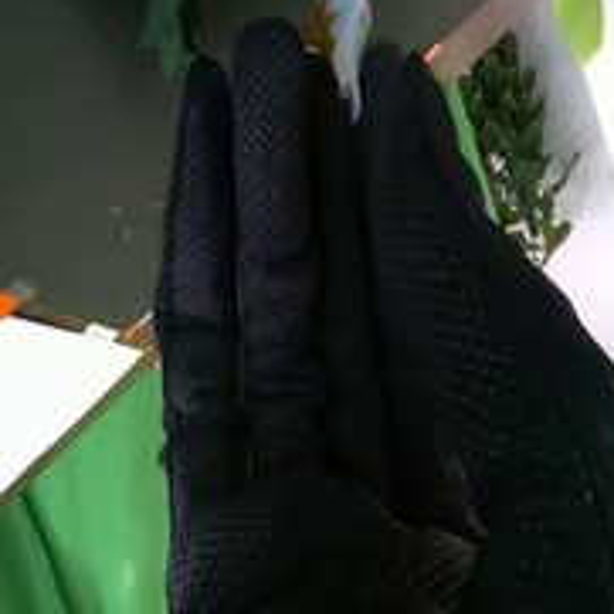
Q: How far does the surface at column 79, row 490 lie from the point of view of this shot?
a. 125.6 cm b. 215.4 cm
A: a
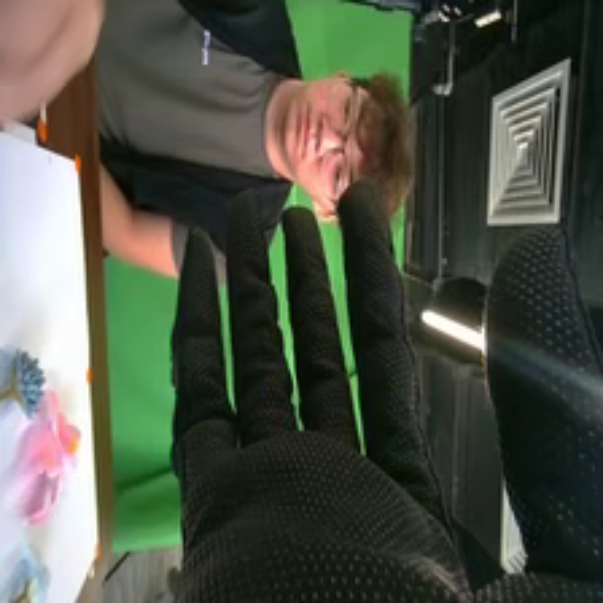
Q: How far does the surface at column 71, row 208 lie from the point of view of this shot?
a. 51.0 cm b. 35.7 cm
A: b
